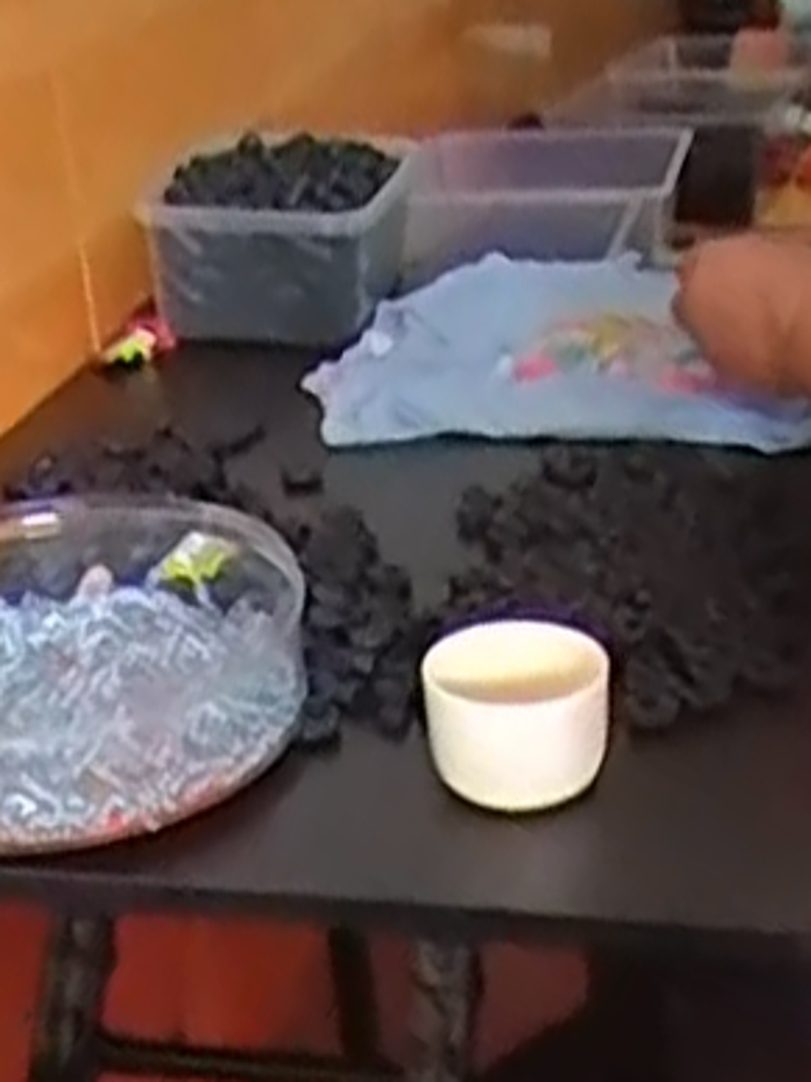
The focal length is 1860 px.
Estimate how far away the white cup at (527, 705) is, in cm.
69.8
